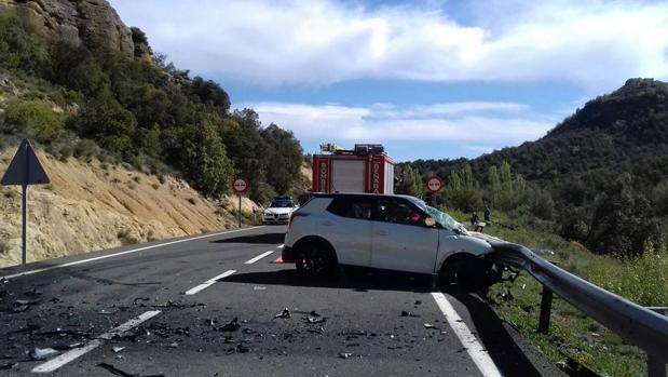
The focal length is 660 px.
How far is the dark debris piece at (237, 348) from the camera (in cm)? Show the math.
Opposite edges: (225, 349), (249, 349)
Physical size ≈ 25.1 cm
Size in pixels = 249 − 225 = 24 px
Distance from the camera = focal length × physical size / size in pixels = 660 × 25.1 / 24 = 690.2 cm
